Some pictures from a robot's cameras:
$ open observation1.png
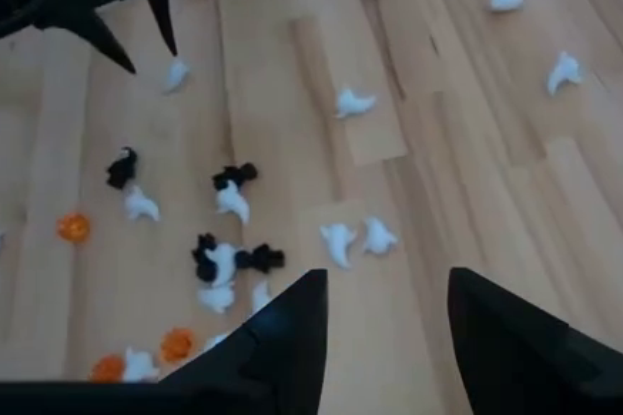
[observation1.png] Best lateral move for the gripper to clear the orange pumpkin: right.
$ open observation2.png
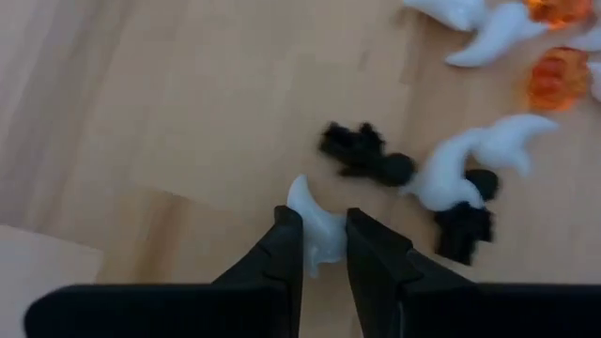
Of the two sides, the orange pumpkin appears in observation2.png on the right.
